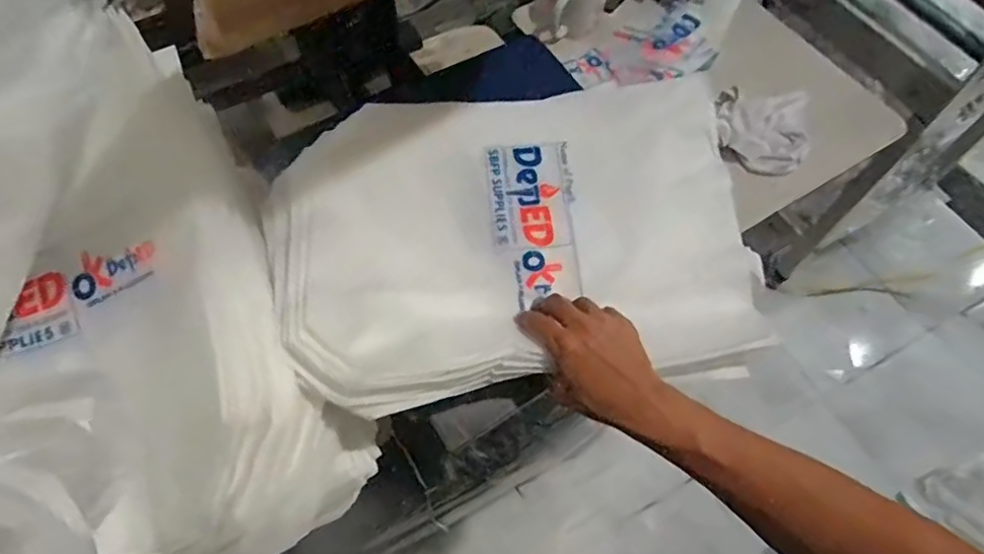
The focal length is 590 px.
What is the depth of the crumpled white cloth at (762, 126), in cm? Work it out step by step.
Opposite edges: (716, 131), (809, 131)
Real span ≈ 13.5 cm
Apparent span = 809 − 716 = 93 px
Depth = focal length × real span ÷ apparent span = 590 × 13.5 ÷ 93 = 85.6 cm
